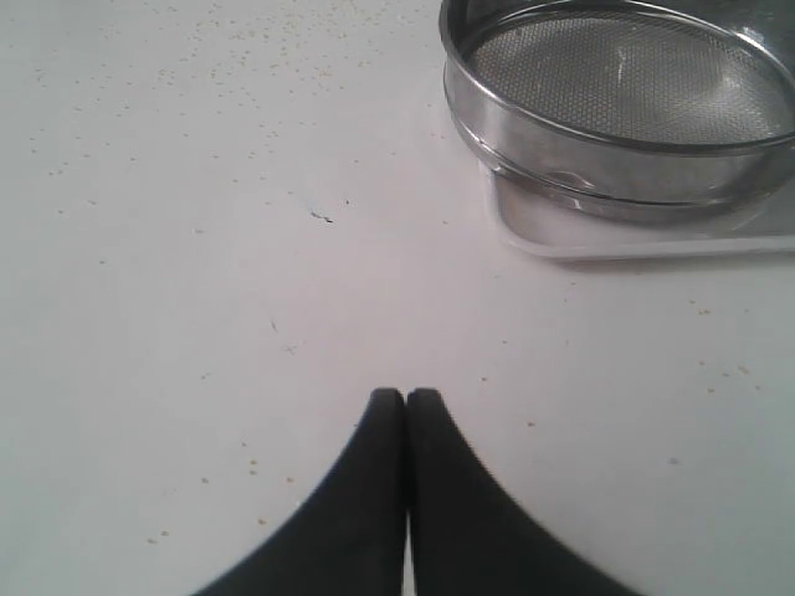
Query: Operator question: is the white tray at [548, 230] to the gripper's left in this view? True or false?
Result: False.
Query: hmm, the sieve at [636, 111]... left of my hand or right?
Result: Right.
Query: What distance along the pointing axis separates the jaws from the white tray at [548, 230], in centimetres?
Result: 19.2cm.
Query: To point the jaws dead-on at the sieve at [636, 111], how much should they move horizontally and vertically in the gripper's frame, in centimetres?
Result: Right 13.1cm; up 3.5cm.
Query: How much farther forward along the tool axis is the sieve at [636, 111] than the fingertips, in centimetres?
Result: 24.7cm.
